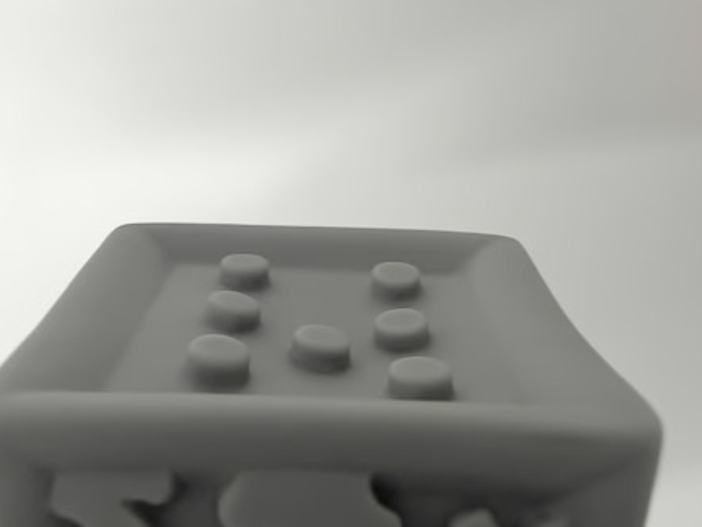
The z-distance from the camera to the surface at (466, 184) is 25.5 cm.
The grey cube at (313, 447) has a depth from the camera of 7.0 cm.
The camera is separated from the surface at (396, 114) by 24.8 cm.
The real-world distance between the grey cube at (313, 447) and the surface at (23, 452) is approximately 2.5 cm.
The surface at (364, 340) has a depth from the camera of 8.5 cm.
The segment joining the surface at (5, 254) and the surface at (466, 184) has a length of 14.9 cm.
